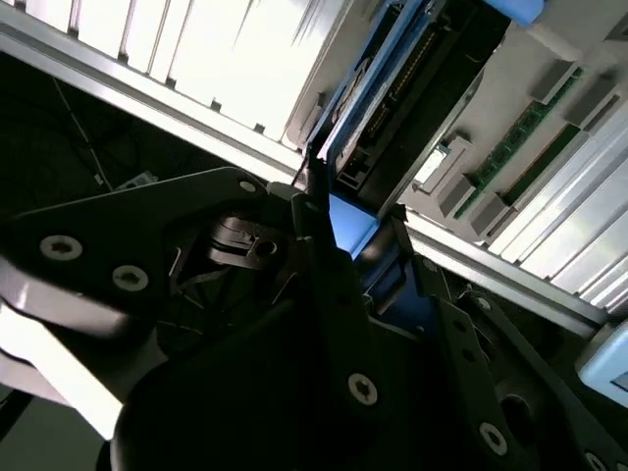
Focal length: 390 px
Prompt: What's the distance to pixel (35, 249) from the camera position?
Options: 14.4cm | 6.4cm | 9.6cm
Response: 6.4cm

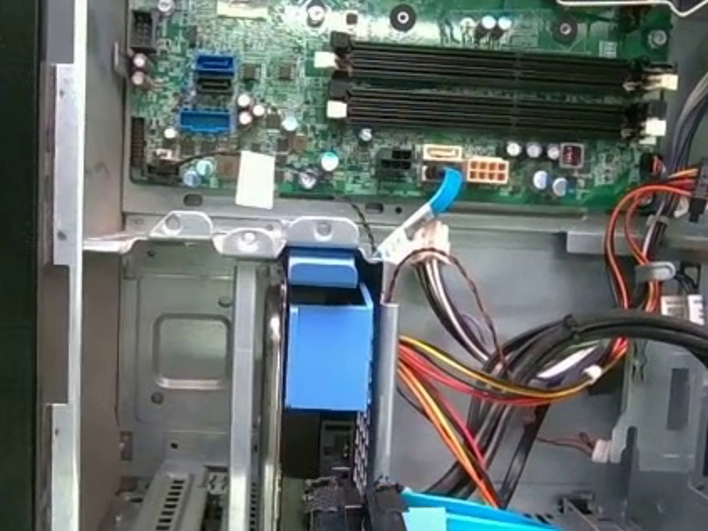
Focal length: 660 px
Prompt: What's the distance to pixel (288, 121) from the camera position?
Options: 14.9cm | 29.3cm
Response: 29.3cm

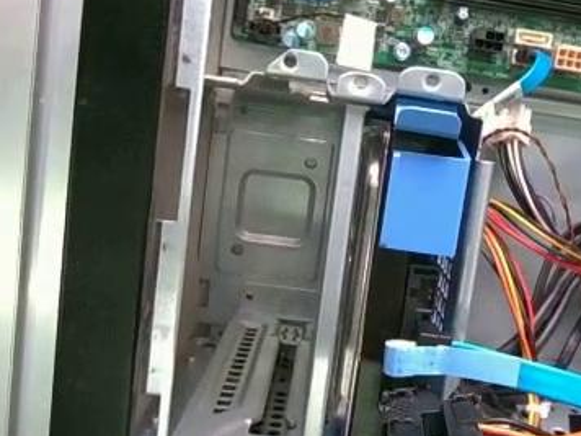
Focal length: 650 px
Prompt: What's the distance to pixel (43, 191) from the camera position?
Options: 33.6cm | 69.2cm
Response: 33.6cm

